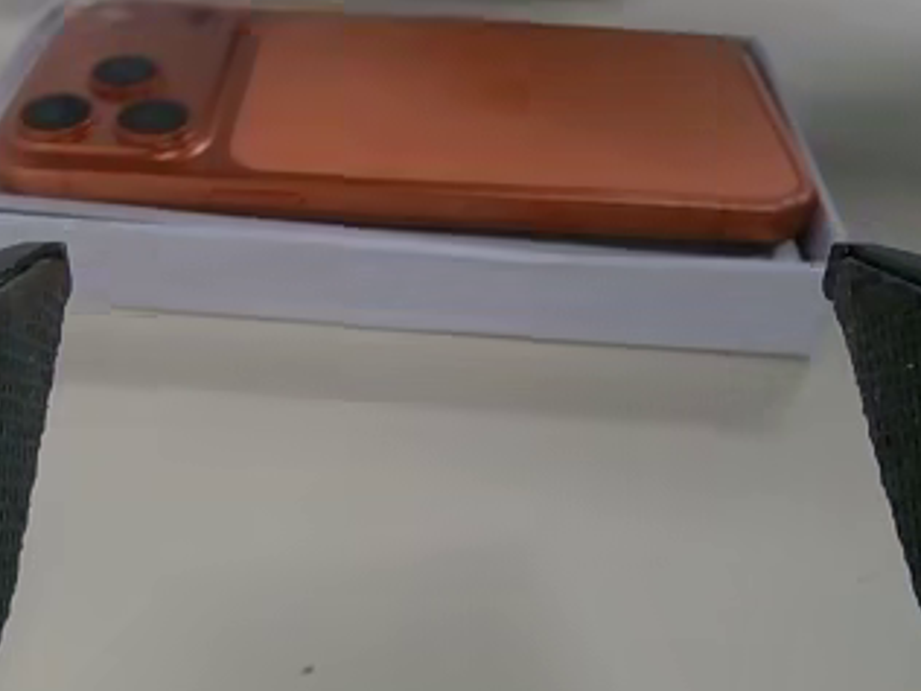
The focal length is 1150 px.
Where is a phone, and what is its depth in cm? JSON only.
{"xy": [164, 103], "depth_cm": 23.1}
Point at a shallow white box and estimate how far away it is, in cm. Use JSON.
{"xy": [141, 260], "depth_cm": 22.2}
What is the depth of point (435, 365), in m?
0.212
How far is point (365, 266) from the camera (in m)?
0.217
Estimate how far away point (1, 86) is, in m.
0.252
